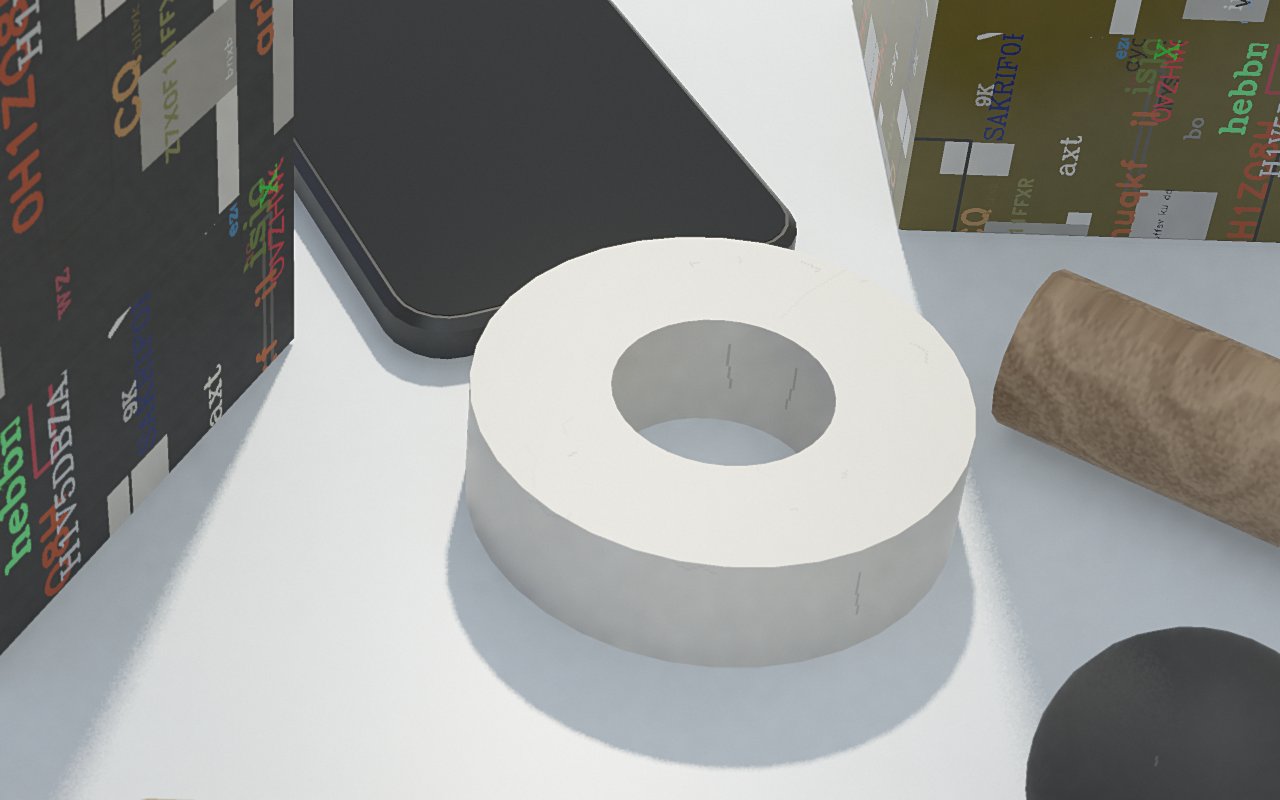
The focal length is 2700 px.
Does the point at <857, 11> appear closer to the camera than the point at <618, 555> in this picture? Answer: No
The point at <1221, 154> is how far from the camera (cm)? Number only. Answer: 43.9
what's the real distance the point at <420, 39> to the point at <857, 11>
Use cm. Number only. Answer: 8.3
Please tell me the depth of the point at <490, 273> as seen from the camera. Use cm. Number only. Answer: 41.5
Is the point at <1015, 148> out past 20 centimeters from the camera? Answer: Yes
